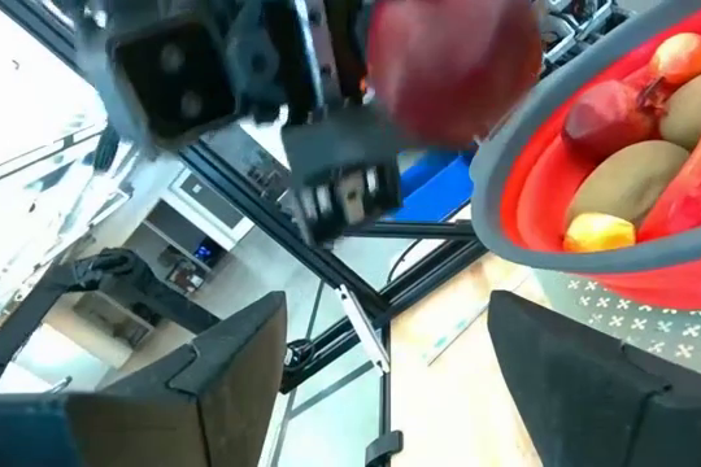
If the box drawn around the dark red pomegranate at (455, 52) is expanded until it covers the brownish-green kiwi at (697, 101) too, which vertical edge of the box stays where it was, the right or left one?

Left.

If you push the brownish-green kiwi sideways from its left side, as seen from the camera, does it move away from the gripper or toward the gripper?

Away from the gripper.

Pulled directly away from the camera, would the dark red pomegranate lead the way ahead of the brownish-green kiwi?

No.

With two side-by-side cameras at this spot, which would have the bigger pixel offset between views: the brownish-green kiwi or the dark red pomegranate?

The dark red pomegranate.

